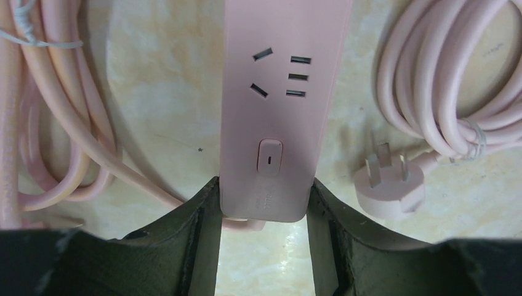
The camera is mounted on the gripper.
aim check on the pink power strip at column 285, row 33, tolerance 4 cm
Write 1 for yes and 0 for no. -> 0
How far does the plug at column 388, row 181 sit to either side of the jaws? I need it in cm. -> right: 6.4 cm
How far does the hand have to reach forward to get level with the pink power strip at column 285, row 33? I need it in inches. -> around 0.2 in
